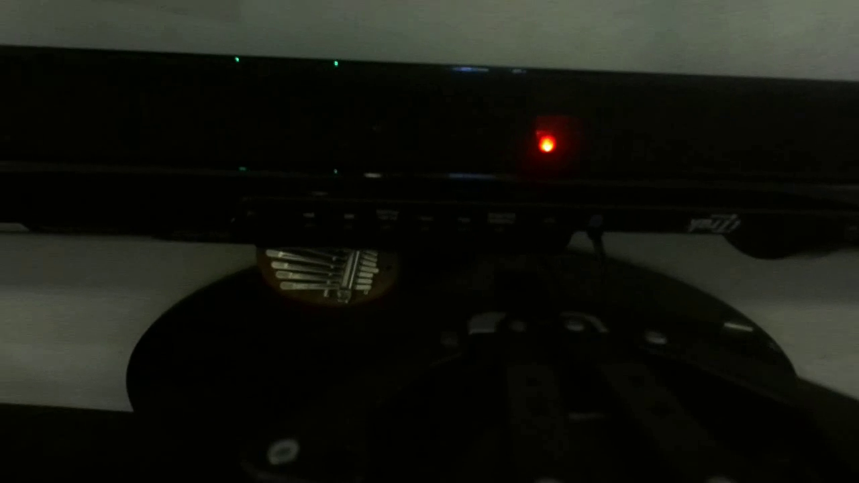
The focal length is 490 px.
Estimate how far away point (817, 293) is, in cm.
27.6
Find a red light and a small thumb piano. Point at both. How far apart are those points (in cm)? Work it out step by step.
Red light: at (547, 144), depth ≈ 16.6 cm
Small thumb piano: at (329, 275), depth ≈ 23.9 cm
Offset in the image plane ≈ 10.1 cm
Depth offset = 23.9 - 16.6 = 7.3 cm
Distance = √(offset in the image plane² + depth offset²) = √(10.1² + 7.3²) = 12.5 cm
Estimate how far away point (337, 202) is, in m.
0.157
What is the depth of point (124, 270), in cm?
26.0
